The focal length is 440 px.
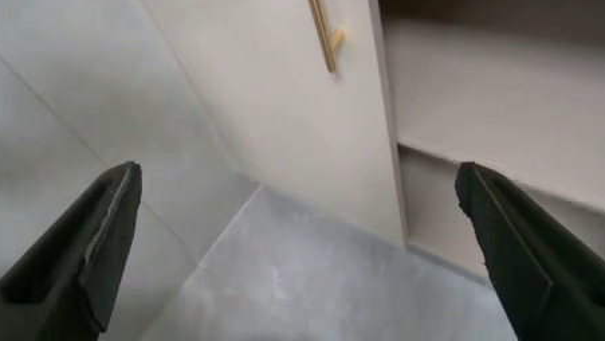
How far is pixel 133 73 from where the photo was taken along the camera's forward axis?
723 mm

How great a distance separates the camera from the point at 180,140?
856mm

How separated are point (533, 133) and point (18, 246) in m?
0.765

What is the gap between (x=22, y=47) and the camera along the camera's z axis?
1.887 feet

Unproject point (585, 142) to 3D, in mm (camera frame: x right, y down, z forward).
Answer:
(321, -31, 526)

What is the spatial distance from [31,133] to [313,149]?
430 millimetres

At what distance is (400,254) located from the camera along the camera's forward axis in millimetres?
925

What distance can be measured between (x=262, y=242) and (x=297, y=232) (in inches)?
3.34

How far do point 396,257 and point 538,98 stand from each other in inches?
17.67

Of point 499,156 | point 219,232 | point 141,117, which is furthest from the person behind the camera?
point 219,232

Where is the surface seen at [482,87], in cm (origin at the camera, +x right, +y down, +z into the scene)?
(23.9, -11.0, 61.2)

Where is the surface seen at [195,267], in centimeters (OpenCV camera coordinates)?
(-25.8, 23.3, 102.9)

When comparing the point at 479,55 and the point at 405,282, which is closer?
the point at 479,55

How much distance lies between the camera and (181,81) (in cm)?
79.8

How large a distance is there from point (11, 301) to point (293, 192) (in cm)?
86.0

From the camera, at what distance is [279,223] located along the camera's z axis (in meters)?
1.037

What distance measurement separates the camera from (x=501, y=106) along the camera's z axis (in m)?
0.586

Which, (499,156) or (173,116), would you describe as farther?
(173,116)

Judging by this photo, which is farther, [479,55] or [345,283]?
[345,283]

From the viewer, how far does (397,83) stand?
650 mm

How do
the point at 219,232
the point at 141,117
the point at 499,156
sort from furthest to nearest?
the point at 219,232
the point at 141,117
the point at 499,156

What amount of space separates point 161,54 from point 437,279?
667 mm

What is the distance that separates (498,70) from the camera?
2.045ft
